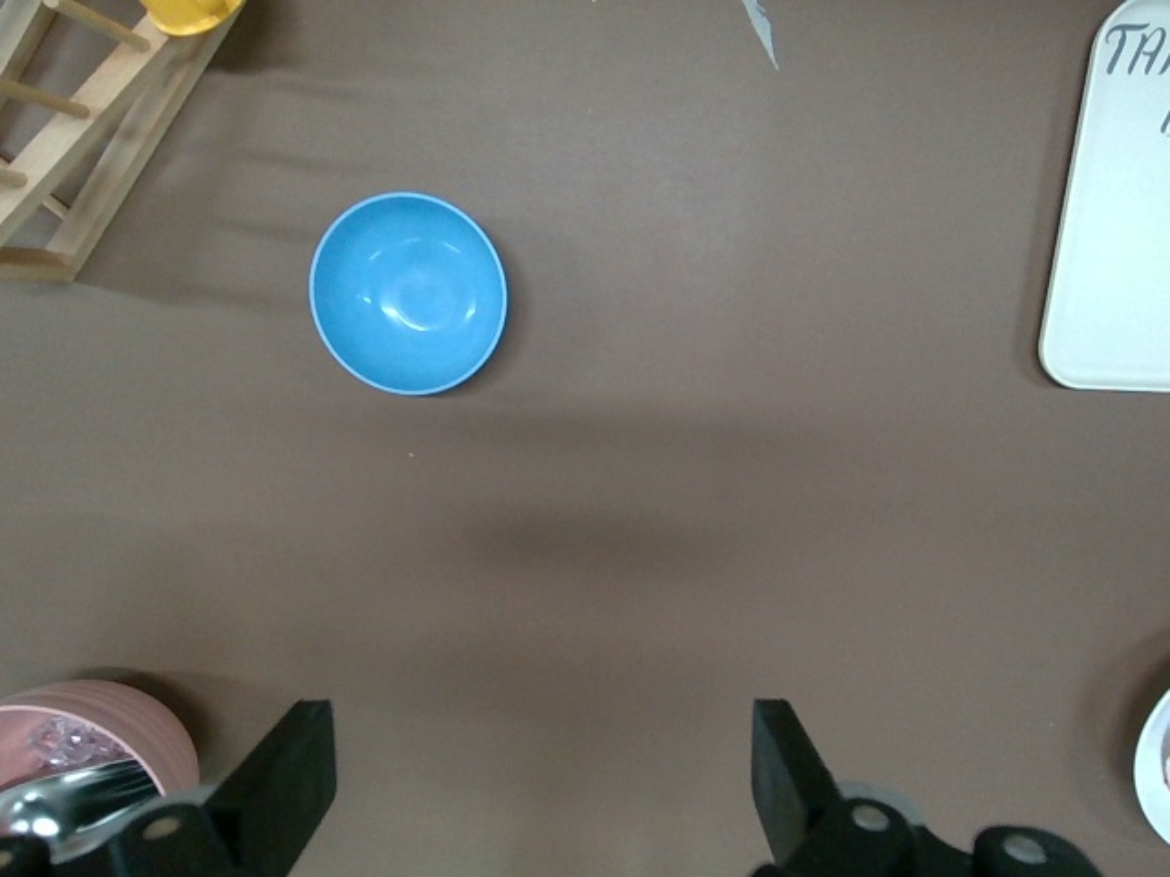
[request] In the picture, does the path from the blue bowl at 408,287 to the pink bowl at 116,707 go down or up?
A. up
B. down
[reply] B
[request] As the image shows it, is the blue bowl at 408,287 left or right of the pink bowl at 116,707?
A. right
B. left
[reply] A
[request] width of the blue bowl at 408,287 more than 0.3 m?
A. No
B. Yes
[reply] A
